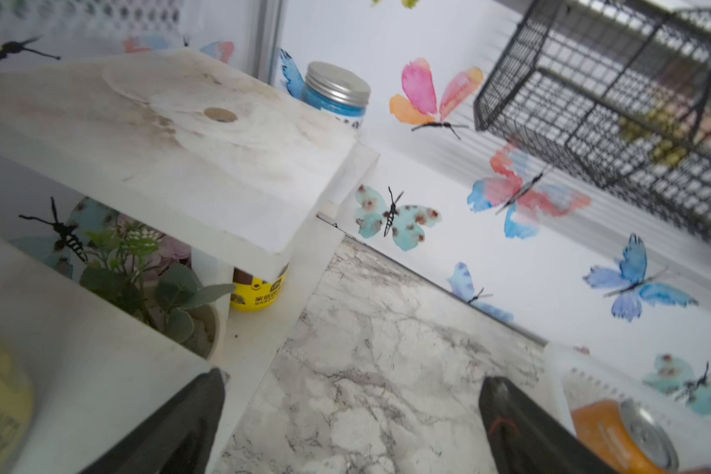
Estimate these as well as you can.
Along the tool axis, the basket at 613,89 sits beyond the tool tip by 27.3cm.
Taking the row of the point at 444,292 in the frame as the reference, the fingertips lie below it.
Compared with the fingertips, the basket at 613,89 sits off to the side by 28.6cm right.
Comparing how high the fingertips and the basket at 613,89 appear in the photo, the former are lower.
